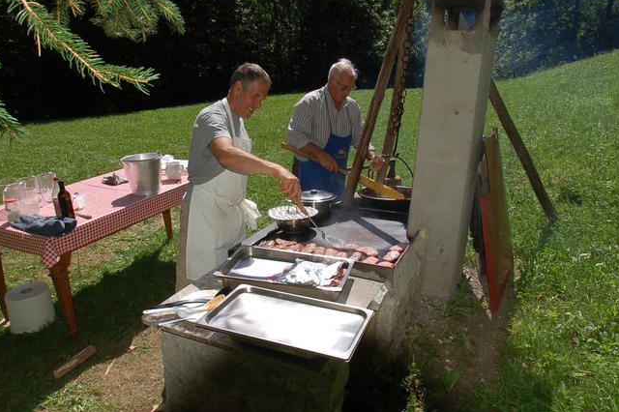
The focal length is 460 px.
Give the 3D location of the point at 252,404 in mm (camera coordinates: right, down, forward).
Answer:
(-367, 1279, 2967)

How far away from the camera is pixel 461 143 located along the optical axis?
4.00 metres

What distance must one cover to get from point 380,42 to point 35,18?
109ft

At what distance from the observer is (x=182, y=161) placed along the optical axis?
5.74 m

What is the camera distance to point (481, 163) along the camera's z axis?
4402 millimetres

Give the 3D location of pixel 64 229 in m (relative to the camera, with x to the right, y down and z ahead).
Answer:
(-2.22, 0.21, 4.11)

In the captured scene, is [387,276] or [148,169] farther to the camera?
[148,169]

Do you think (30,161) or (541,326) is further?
(30,161)

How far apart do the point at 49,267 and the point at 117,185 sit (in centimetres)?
162

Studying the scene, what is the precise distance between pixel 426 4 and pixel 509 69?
1074 cm

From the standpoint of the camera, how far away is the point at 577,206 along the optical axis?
6183 mm

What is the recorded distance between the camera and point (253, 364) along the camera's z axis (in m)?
2.87

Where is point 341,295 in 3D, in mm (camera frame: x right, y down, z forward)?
(226, 627, 3233)

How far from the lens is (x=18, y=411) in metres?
3.70

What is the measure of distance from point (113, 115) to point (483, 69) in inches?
673

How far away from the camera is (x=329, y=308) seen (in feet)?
8.95

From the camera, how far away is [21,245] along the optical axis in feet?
13.6

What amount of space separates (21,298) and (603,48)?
129 ft

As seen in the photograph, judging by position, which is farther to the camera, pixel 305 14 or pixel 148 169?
pixel 305 14

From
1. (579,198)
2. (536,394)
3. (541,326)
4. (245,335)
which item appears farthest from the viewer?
(579,198)

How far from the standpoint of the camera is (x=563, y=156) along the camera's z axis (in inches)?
326

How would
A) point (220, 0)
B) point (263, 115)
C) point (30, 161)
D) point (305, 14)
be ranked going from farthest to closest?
point (305, 14) → point (220, 0) → point (263, 115) → point (30, 161)

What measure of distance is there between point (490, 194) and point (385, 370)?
6.51 feet
